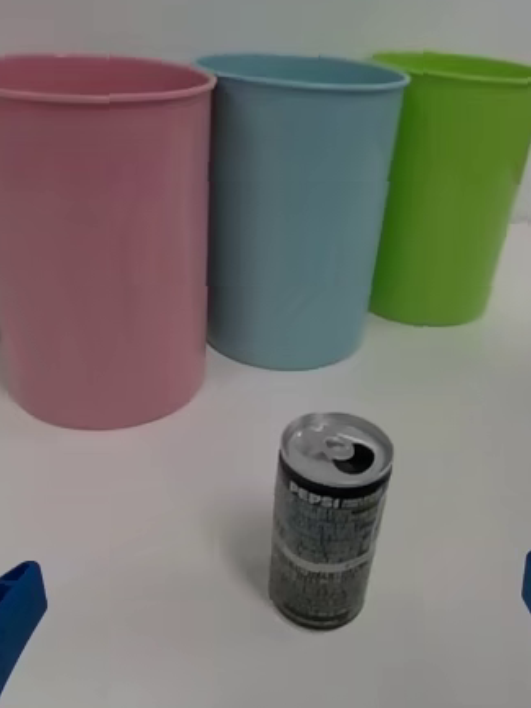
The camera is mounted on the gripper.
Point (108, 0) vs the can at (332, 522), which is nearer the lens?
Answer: Looks like the can at (332, 522).
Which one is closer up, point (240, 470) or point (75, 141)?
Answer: Point (75, 141) is nearer.
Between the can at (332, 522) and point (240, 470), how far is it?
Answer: Somewhere around 15.7 cm.
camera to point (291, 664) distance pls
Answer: The camera is 30.1 cm from point (291, 664).
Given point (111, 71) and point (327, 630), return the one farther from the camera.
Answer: Point (111, 71) lies farther out.
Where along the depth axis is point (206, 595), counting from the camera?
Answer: 33.7 cm or so.
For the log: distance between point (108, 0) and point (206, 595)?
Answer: Best guess: 42.4 cm.
